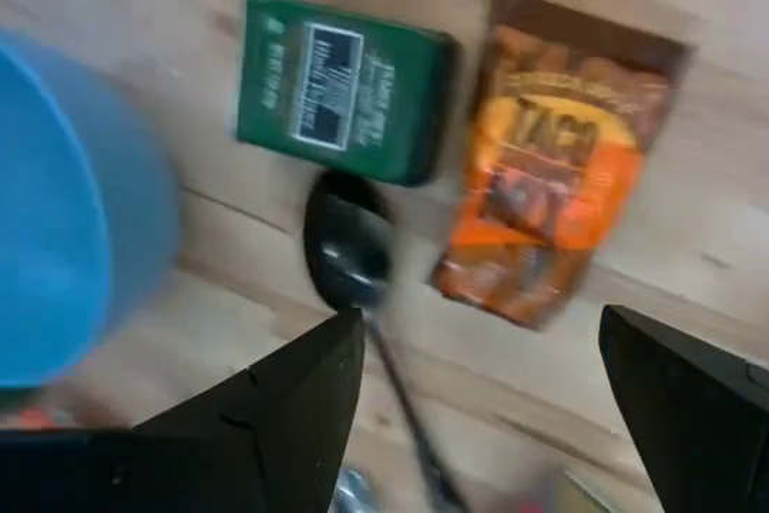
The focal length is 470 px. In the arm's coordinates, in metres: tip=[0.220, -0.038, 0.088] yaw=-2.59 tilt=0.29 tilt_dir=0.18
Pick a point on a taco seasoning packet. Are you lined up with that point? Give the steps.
Taco seasoning packet: at (556, 181)
Spot straight below the gripper: (529, 254)
Offset right in the image: about 0.007 m
Offset up in the image: about 0.027 m
Image right, in the arm's axes = (cos(yaw), sin(yaw)) = (cos(-2.59), sin(-2.59)) = (-0.852, -0.524)
Image up, in the arm's axes = (-sin(yaw), cos(yaw)) = (0.524, -0.852)
Move = offset right * image right + offset up * image up = 0.007 * (-0.852, -0.524) + 0.027 * (0.524, -0.852) = (0.008, -0.027) m
New position = tip + move = (0.220, -0.038) + (0.008, -0.027) = (0.228, -0.065) m
Length of the move = sqrt(0.008^2 + (-0.027)^2) = 0.028 m
Lined up (within 0.02 m)? 0.028 >= 0.02, so no
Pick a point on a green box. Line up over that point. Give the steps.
Green box: at (342, 87)
Spot straight below the gripper: (529, 254)
Offset right in the image: about -0.074 m
Offset up in the image: about 0.062 m
Image right, in the arm's axes = (cos(yaw), sin(yaw)) = (cos(-2.59), sin(-2.59)) = (-0.852, -0.524)
Image up, in the arm's axes = (-sin(yaw), cos(yaw)) = (0.524, -0.852)
Move = offset right * image right + offset up * image up = -0.074 * (-0.852, -0.524) + 0.062 * (0.524, -0.852) = (0.096, -0.014) m
New position = tip + move = (0.220, -0.038) + (0.096, -0.014) = (0.316, -0.052) m
Length of the move = sqrt(0.096^2 + (-0.014)^2) = 0.097 m
Lined up before the move (within 0.02 m)? 0.097 >= 0.02, so no
